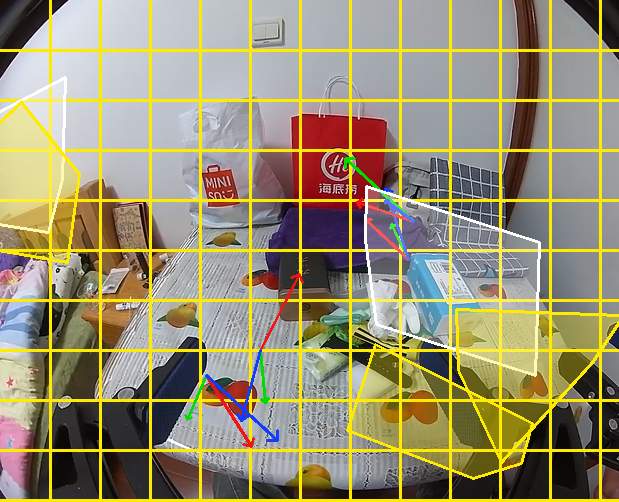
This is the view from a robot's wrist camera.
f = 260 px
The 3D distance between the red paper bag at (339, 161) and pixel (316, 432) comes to 22.0 inches.
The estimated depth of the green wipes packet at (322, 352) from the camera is 13.0 inches.
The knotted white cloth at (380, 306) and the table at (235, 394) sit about 9.0 inches from each other.
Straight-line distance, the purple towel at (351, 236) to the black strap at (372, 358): 13.8 inches.
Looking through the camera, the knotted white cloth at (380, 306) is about 12.9 inches away.
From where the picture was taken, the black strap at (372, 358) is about 12.1 inches away.
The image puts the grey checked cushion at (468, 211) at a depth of 22.5 inches.
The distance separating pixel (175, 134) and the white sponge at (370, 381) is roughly 31.9 inches.
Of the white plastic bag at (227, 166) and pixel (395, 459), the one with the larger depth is the white plastic bag at (227, 166).
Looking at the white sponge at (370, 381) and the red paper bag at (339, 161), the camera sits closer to the white sponge.
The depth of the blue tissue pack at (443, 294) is 14.6 inches.
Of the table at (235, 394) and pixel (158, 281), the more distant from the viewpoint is pixel (158, 281).
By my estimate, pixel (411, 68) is 21.0 inches from the camera.
